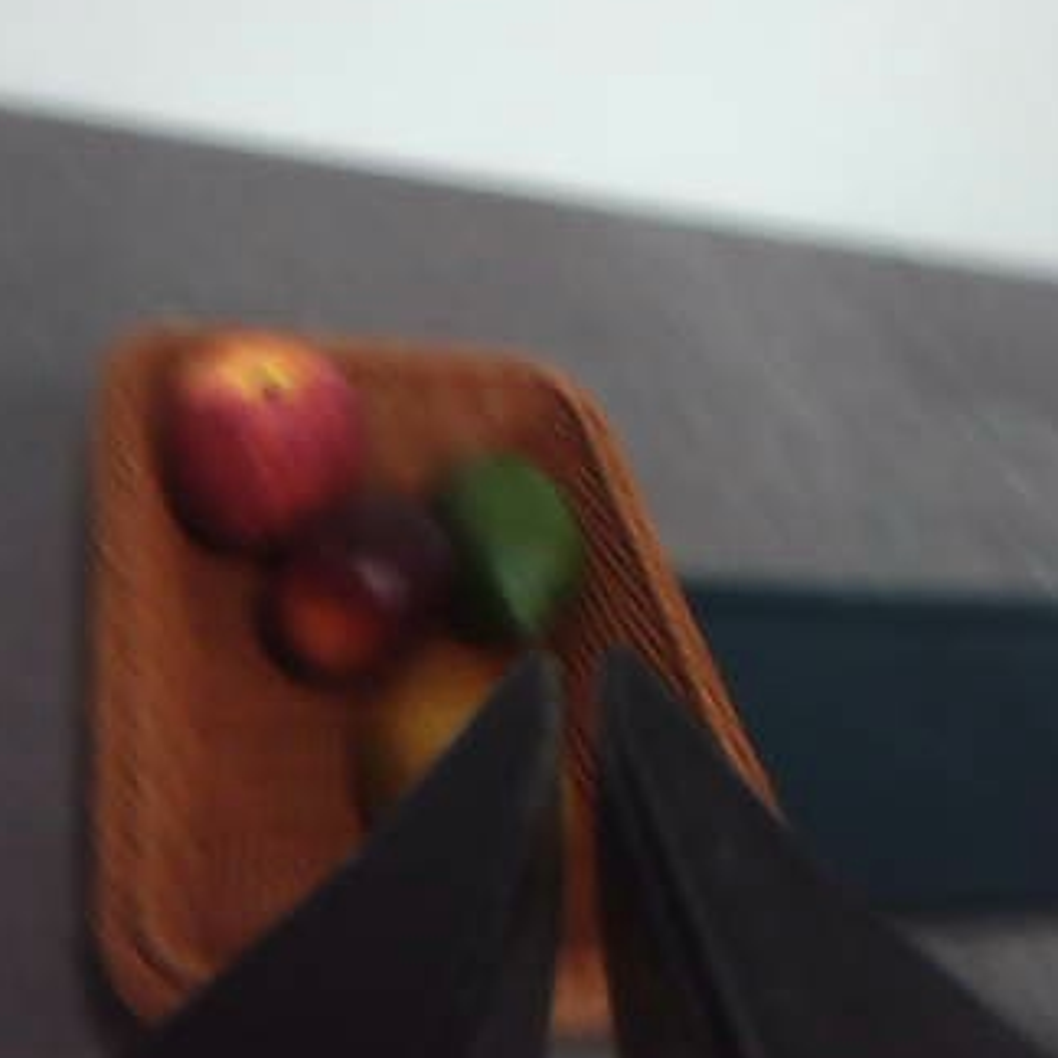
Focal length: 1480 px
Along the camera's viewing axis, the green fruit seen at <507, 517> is 52.8 centimetres out.
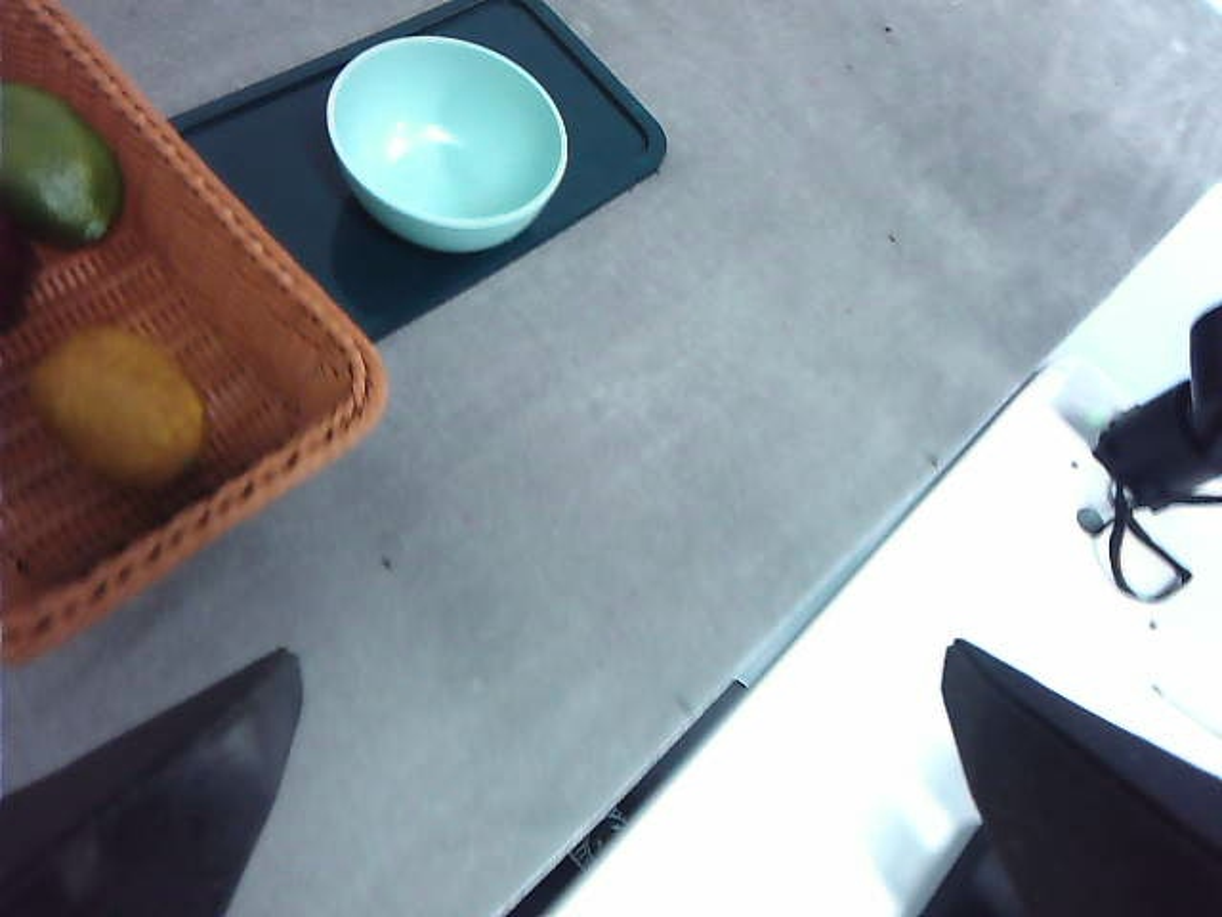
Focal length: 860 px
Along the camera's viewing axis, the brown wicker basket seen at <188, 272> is 41.3 centimetres out.
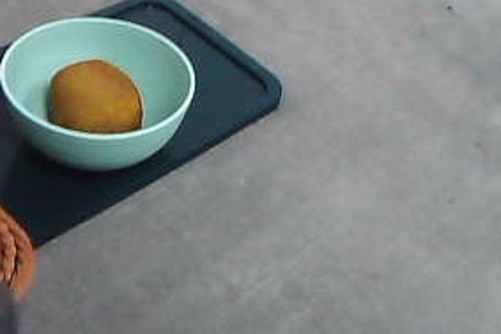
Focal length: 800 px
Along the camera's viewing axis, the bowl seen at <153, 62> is 56.2 centimetres out.
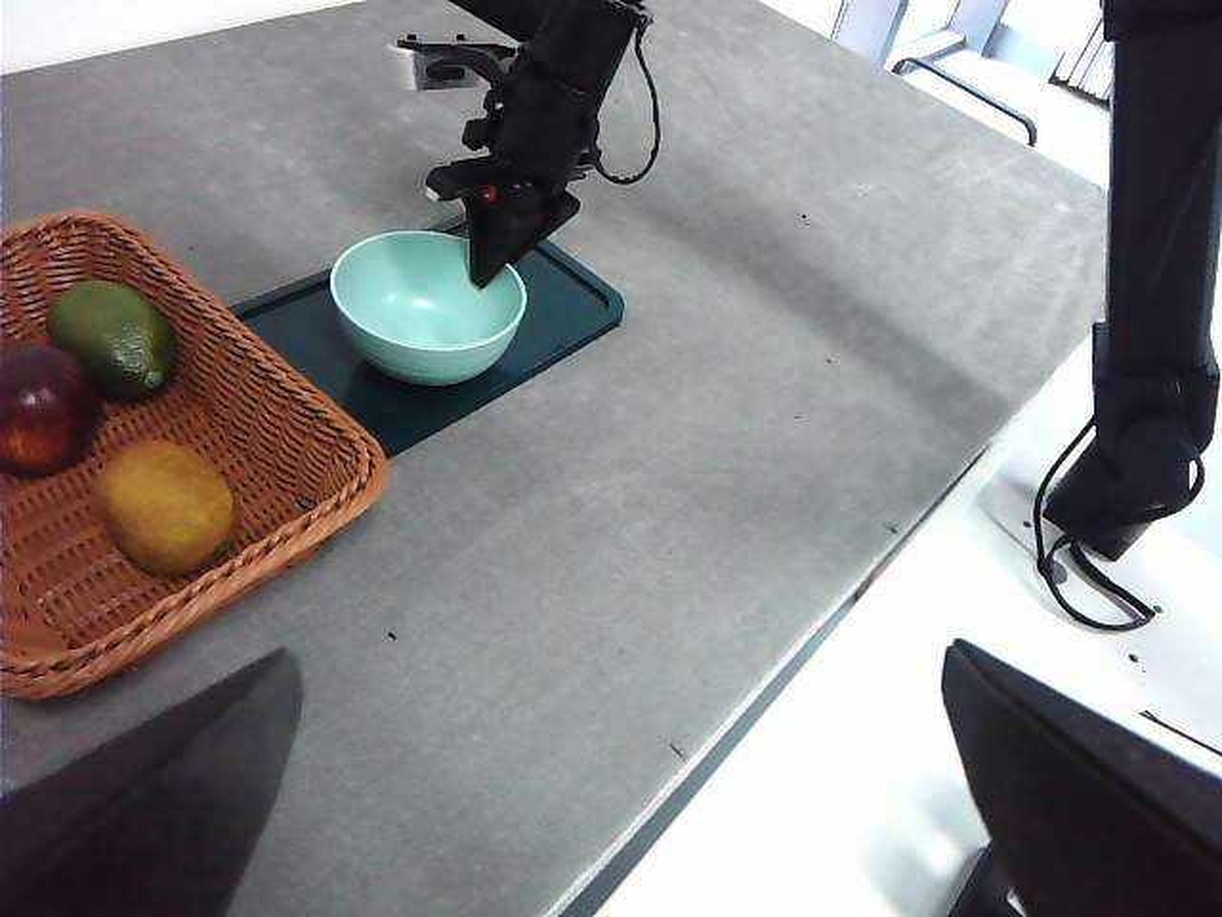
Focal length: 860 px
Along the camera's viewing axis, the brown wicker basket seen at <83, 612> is 42.4 centimetres out.
